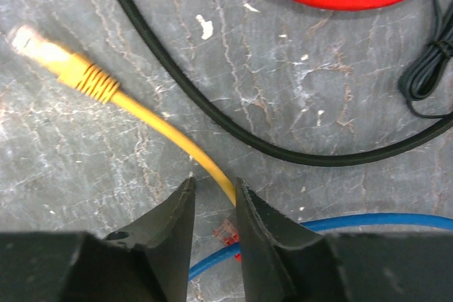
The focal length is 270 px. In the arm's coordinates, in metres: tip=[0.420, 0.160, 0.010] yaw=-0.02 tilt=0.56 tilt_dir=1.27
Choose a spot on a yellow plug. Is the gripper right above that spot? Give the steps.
Yellow plug: at (82, 75)
Spot straight below the gripper: (214, 182)
Error right in the image ≈ -0.059 m
Error up in the image ≈ 0.059 m
Image right, in the arm's axes = (cos(yaw), sin(yaw)) = (cos(-0.02), sin(-0.02)) = (1.000, -0.020)
Image up, in the arm's axes = (-sin(yaw), cos(yaw)) = (0.020, 1.000)
Move = error right * image right + error up * image up = -0.059 * (1.000, -0.020) + 0.059 * (0.020, 1.000) = (-0.058, 0.060) m
New position = tip + move = (0.420, 0.160) + (-0.058, 0.060) = (0.362, 0.220) m
Length of the move = sqrt((-0.058)^2 + 0.060^2) = 0.083 m
Lined up (within 0.02 m)? 0.083 >= 0.02, so no
